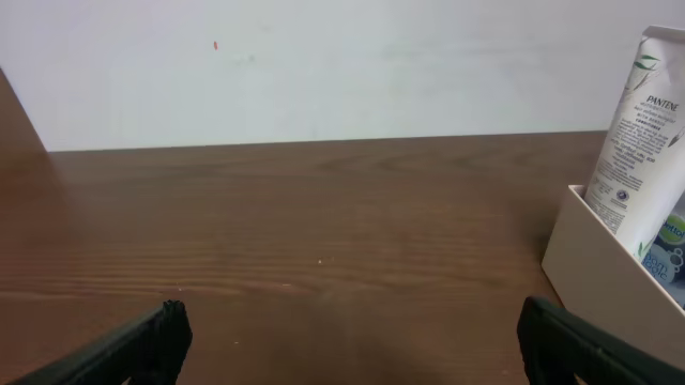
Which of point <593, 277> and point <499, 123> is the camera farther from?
point <499, 123>
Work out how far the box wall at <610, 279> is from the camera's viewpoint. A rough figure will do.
about 230mm
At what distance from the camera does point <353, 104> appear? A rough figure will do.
about 585mm
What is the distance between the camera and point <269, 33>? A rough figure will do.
about 525mm
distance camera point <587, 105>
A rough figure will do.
about 585mm
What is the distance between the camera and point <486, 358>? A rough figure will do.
about 258mm
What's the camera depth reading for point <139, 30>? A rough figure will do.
about 523mm
